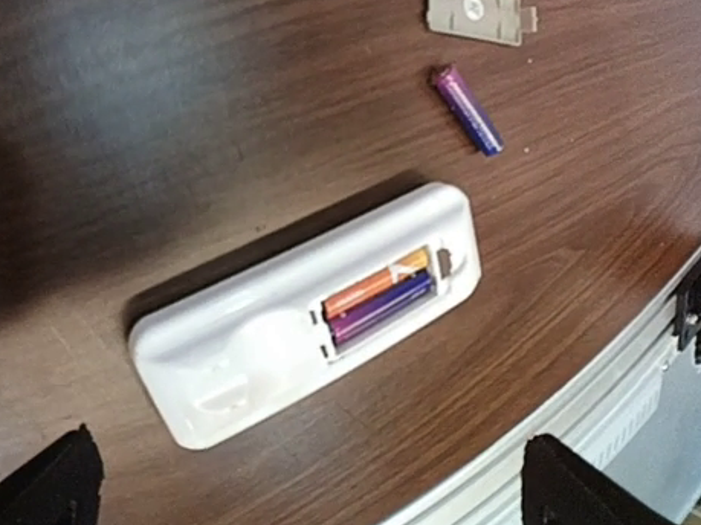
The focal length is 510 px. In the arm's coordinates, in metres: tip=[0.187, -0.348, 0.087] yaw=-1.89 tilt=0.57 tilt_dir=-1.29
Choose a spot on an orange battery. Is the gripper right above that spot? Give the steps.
Orange battery: at (377, 283)
Spot straight below the gripper: (215, 360)
Offset right in the image ≈ 0.058 m
Offset up in the image ≈ 0.017 m
Image right, in the arm's axes = (cos(yaw), sin(yaw)) = (cos(-1.89), sin(-1.89)) = (-0.314, -0.949)
Image up, in the arm's axes = (-sin(yaw), cos(yaw)) = (0.949, -0.314)
Move = offset right × image right + offset up × image up = 0.058 × (-0.314, -0.949) + 0.017 × (0.949, -0.314) = (-0.002, -0.060) m
Goal = tip + move = (0.187, -0.348) + (-0.002, -0.060) = (0.185, -0.408) m
Length of the move = √((-0.002)² + (-0.060)²) = 0.060 m
Lined up (within 0.02 m)? 0.060 ≥ 0.02, so no
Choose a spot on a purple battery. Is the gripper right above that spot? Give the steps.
Purple battery: at (449, 81)
Spot straight below the gripper: (215, 360)
Offset right in the image ≈ 0.096 m
Offset up in the image ≈ 0.088 m
Image right, in the arm's axes = (cos(yaw), sin(yaw)) = (cos(-1.89), sin(-1.89)) = (-0.314, -0.949)
Image up, in the arm's axes = (-sin(yaw), cos(yaw)) = (0.949, -0.314)
Move = offset right × image right + offset up × image up = 0.096 × (-0.314, -0.949) + 0.088 × (0.949, -0.314) = (0.053, -0.119) m
Goal = tip + move = (0.187, -0.348) + (0.053, -0.119) = (0.240, -0.467) m
Length of the move = √(0.053² + (-0.119)²) = 0.130 m
Lined up (within 0.02 m)? 0.130 ≥ 0.02, so no
